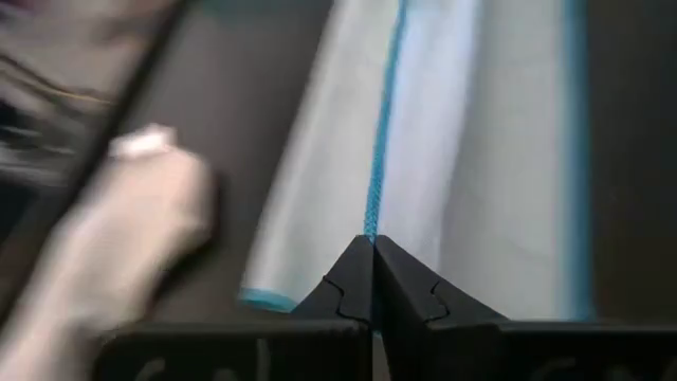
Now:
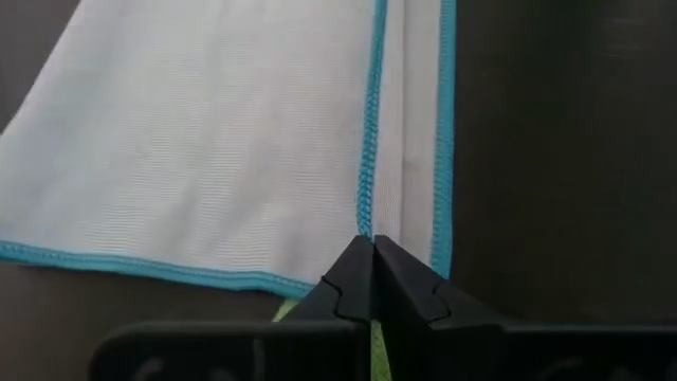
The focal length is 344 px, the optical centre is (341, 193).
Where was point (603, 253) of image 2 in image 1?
out of view
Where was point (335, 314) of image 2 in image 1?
on the gripper
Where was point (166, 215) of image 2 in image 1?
hidden
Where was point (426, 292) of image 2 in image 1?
on the gripper
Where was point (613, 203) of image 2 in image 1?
out of view
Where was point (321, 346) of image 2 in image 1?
on the gripper
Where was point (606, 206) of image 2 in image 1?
out of view
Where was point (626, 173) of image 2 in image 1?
out of view
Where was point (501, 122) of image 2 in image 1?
[627, 214]
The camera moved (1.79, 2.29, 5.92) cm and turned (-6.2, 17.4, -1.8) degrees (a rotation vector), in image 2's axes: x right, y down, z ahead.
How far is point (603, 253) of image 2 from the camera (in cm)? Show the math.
Same point in image 1: out of view, so can't triangulate
Depth by eye ≈ 11.6 cm
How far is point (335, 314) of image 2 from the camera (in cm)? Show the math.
Same point in image 1: it moves with the camera, so can't triangulate
Depth by eye ≈ 6.0 cm
